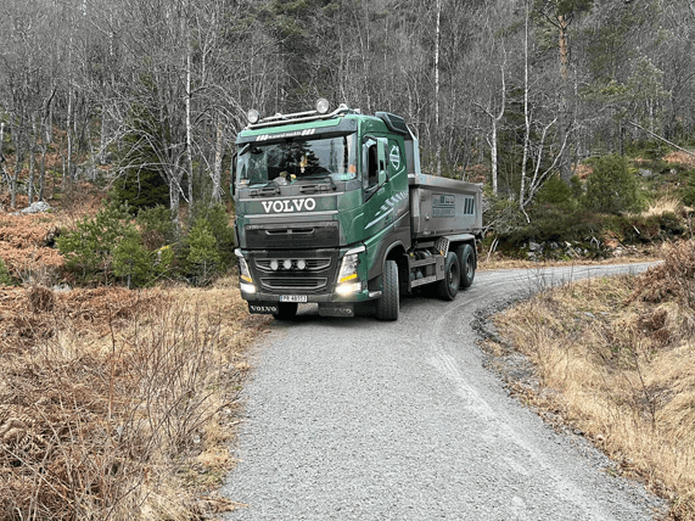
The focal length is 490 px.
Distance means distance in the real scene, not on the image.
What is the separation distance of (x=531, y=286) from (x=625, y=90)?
1358 centimetres

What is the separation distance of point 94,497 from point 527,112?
69.9 ft

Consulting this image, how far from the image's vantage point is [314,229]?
7.29 metres

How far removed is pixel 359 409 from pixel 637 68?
76.8 feet

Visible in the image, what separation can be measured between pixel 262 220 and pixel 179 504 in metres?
5.03

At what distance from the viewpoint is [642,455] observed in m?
3.81

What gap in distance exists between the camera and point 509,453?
12.7 ft

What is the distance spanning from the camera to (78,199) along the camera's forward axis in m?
23.3

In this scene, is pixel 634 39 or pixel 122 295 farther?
pixel 634 39

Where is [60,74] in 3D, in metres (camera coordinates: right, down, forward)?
(-15.19, -9.82, 26.02)

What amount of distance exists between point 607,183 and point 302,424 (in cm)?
1807

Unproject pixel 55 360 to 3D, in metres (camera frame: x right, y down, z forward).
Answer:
(-2.79, 0.96, 4.71)

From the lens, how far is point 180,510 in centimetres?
297

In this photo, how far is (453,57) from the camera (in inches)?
960

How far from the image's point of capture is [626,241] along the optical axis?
18352 millimetres

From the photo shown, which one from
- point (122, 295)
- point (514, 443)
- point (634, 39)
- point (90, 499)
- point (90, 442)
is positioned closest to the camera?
point (90, 499)

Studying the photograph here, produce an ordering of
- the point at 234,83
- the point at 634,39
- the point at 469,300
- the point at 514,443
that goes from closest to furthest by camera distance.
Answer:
the point at 514,443 → the point at 469,300 → the point at 234,83 → the point at 634,39

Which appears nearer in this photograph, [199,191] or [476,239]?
[476,239]

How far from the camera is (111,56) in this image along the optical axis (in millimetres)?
22399

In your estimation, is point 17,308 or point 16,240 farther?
point 16,240

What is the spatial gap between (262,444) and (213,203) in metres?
11.3

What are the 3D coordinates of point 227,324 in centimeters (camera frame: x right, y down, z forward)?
(-199, 105, 811)

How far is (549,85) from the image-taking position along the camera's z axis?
2228 centimetres
